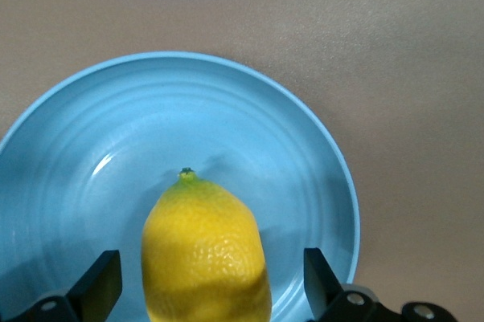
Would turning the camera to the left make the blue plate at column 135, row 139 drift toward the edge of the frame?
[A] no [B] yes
[A] no
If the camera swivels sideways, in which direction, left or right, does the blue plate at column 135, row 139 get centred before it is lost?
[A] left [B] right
[A] left
